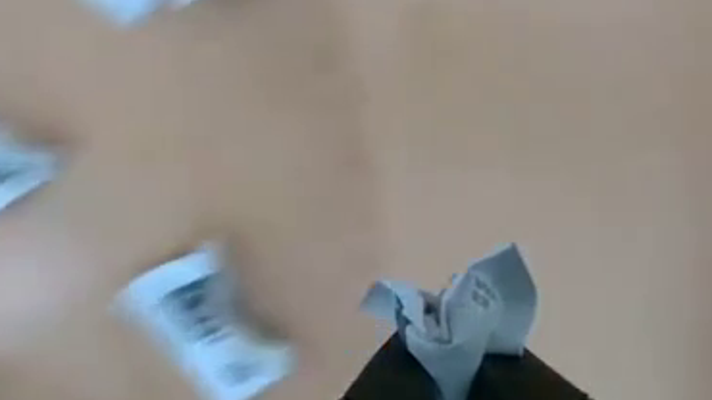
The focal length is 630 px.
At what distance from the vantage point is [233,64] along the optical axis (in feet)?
0.59

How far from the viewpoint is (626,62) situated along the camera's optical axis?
15.8cm

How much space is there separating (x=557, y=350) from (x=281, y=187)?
9.9 centimetres

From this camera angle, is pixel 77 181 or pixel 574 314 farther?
pixel 77 181

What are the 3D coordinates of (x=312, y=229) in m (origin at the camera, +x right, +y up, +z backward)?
(-0.013, -0.009, -0.193)

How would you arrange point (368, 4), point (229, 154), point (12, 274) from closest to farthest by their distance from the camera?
point (368, 4), point (229, 154), point (12, 274)

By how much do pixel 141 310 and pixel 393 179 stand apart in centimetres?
9.9

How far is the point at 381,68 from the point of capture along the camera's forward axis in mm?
173

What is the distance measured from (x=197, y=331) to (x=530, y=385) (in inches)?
6.16

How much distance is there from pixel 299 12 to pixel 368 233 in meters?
0.07

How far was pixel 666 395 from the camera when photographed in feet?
0.61

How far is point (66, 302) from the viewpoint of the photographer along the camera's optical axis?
0.735 feet

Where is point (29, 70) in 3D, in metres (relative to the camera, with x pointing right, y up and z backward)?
(-0.100, 0.040, -0.196)

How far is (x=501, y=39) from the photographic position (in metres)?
0.16

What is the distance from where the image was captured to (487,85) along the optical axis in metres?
0.17

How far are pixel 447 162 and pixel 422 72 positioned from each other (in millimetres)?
26

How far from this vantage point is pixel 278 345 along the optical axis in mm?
209

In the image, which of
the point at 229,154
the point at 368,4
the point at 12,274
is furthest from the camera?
the point at 12,274

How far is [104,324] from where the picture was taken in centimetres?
22.4

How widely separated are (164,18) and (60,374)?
14.3cm

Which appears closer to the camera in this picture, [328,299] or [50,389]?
[328,299]

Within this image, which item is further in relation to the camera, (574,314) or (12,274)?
(12,274)

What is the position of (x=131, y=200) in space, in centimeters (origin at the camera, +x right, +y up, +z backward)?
(-7.2, -0.1, -20.4)
